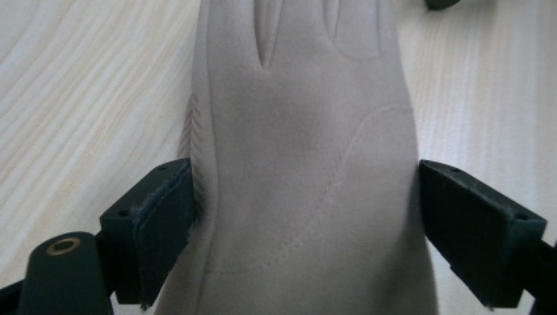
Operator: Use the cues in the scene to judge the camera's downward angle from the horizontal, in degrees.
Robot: 68
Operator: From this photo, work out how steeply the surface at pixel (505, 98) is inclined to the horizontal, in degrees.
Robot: 0
